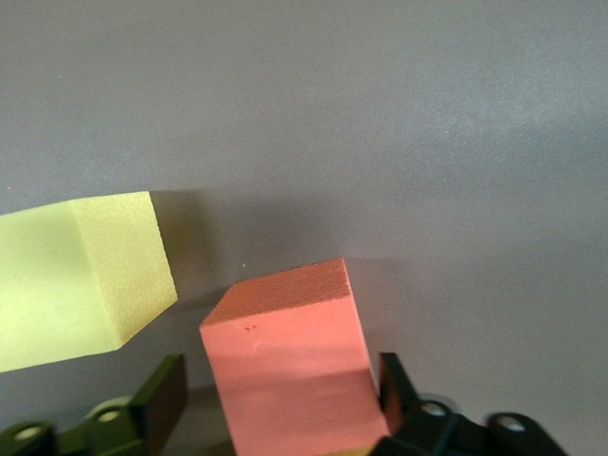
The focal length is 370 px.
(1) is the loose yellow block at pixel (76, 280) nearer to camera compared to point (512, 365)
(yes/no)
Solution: Yes
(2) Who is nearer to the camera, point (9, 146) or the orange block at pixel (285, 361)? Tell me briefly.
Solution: That's the orange block at pixel (285, 361).
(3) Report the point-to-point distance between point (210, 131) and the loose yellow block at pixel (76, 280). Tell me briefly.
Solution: It's about 0.093 m.
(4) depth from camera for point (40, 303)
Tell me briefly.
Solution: Around 0.139 m.
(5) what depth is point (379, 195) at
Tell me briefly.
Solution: That's 0.186 m.
